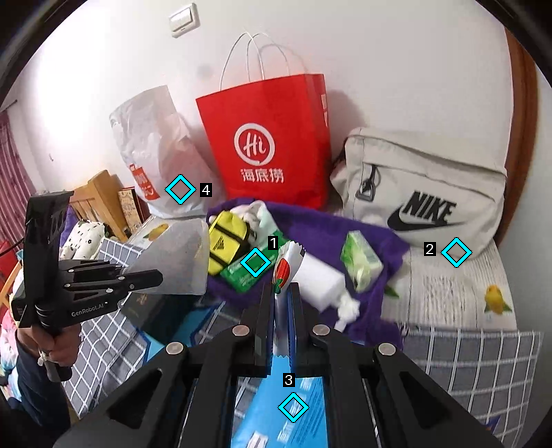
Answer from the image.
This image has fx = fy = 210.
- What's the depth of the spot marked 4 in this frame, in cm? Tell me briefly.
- Roughly 42.8 cm.
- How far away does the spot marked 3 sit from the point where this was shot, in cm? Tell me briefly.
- 14.1 cm or so.
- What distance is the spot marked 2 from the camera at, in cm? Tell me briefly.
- Approximately 27.8 cm.
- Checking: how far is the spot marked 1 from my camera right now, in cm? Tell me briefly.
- Depth: 34.1 cm.
